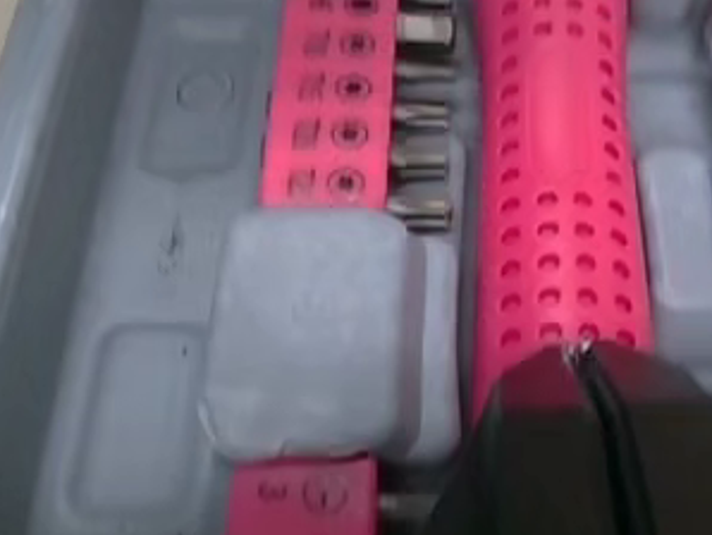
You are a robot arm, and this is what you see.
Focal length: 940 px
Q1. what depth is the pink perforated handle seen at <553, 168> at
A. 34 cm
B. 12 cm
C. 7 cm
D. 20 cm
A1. B

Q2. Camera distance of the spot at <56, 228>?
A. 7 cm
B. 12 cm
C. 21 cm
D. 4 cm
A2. B

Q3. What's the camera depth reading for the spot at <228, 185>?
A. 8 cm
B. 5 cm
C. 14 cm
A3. C

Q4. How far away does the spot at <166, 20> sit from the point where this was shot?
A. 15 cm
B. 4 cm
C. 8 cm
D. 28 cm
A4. A

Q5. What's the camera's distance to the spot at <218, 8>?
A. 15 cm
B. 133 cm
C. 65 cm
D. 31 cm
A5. A

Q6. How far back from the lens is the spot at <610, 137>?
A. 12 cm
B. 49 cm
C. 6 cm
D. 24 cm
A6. A

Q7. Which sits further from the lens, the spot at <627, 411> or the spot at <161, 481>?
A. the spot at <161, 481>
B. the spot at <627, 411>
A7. A

